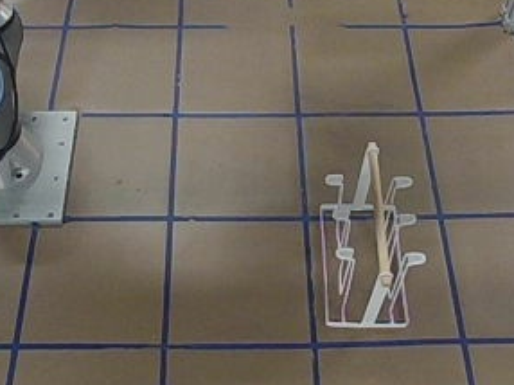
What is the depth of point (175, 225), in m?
1.17
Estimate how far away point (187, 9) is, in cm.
145.0
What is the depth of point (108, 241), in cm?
116.1
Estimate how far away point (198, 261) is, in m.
1.14
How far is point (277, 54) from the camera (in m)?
1.37
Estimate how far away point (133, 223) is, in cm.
118.1
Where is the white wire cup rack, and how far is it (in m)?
(365, 263), 1.132 m
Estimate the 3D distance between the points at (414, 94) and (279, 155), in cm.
31.5
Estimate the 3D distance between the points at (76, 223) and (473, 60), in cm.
87.1
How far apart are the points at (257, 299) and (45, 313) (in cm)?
35.2
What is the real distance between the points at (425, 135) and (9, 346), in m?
0.85
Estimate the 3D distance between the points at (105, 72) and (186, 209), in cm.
37.8
